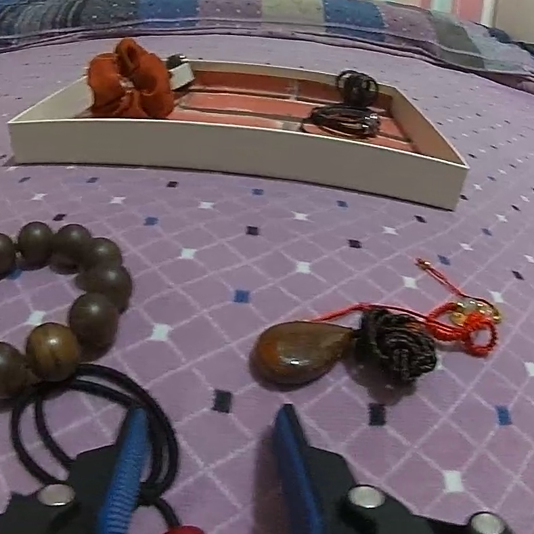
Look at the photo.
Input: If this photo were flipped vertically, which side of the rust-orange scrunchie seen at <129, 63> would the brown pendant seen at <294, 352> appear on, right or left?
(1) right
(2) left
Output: (1) right
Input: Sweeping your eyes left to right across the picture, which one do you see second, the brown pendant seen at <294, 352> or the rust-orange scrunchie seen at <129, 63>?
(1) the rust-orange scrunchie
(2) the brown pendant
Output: (2) the brown pendant
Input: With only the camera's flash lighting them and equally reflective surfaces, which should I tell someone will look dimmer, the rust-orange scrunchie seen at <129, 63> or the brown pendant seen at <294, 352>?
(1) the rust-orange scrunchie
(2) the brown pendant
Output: (1) the rust-orange scrunchie
